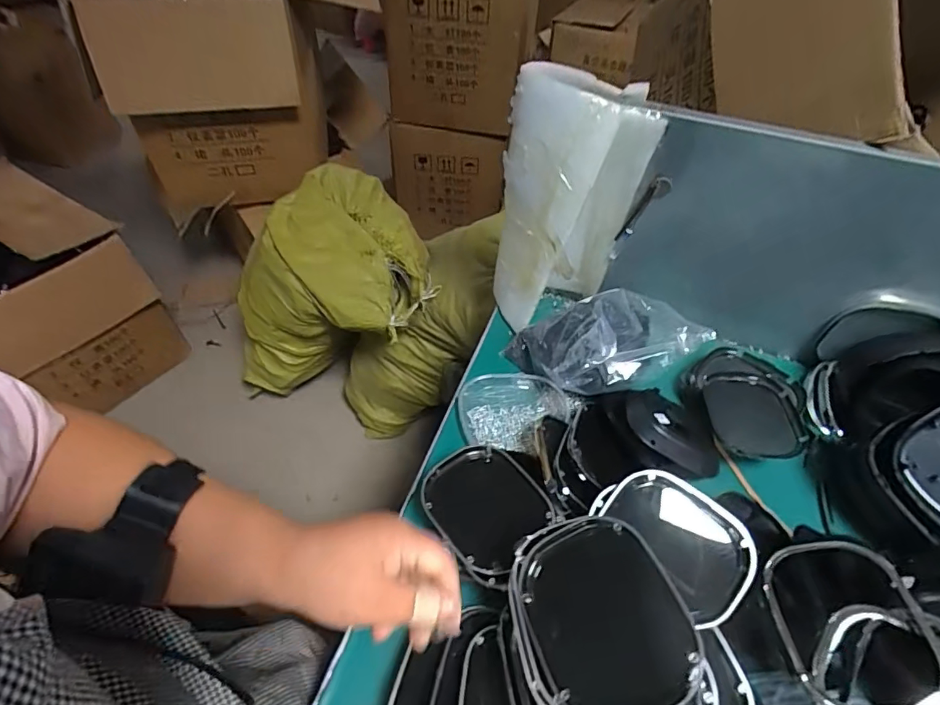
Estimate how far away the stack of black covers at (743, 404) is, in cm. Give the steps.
Edge pixels: (709, 352), (800, 453)
Real span ~ 18.6 cm
Apparent span = sqrt((800 - 709)**2 + (453 - 352)**2) = 136 px
Focal length ~ 490 px
Distance = focal length * real span / apparent span = 490 * 18.6 / 136 = 67.0 cm
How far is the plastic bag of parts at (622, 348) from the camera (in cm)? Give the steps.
Edge pixels: (504, 355), (715, 333)
Real span ~ 29.2 cm
Apparent span = sqrt((715 - 504)**2 + (355 - 333)**2) = 212 px
Distance = focal length * real span / apparent span = 490 * 29.2 / 212 = 67.5 cm
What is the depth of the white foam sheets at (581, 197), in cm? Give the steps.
Edge pixels: (574, 68), (516, 332)
Real span ~ 38.3 cm
Apparent span = sqrt((574 - 516)**2 + (332 - 68)**2) = 270 px
Distance = focal length * real span / apparent span = 490 * 38.3 / 270 = 69.5 cm
